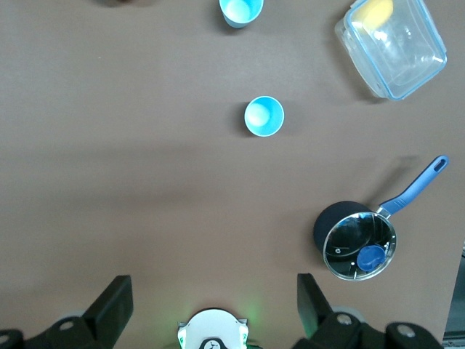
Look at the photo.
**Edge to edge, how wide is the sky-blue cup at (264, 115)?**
~8.4 cm

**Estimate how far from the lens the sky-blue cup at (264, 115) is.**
~60.8 cm

